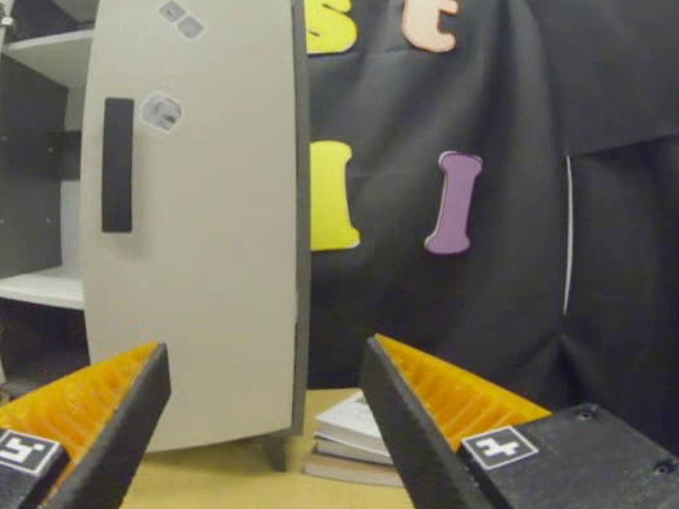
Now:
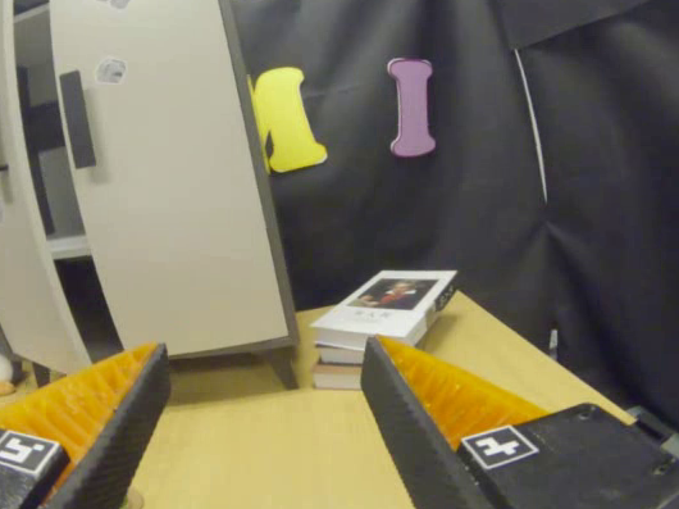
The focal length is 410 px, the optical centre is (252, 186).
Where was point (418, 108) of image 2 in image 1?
[460, 205]
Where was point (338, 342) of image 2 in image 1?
[338, 437]
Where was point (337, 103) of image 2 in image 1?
[380, 187]
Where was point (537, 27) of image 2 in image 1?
[596, 135]
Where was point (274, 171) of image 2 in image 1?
[311, 245]
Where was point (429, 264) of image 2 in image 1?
hidden
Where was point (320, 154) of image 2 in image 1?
[353, 239]
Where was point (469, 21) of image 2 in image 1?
[528, 117]
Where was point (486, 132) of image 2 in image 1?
[522, 235]
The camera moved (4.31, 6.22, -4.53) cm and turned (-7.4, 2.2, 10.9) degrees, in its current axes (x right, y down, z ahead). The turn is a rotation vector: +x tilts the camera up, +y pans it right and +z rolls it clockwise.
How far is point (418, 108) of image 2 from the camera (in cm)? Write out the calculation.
Match in image 1: (460, 205)
Lens distortion: too large to triangulate
Depth: about 101.5 cm
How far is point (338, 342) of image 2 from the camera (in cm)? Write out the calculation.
Match in image 1: (338, 437)
Lens distortion: too large to triangulate
Depth: about 68.0 cm
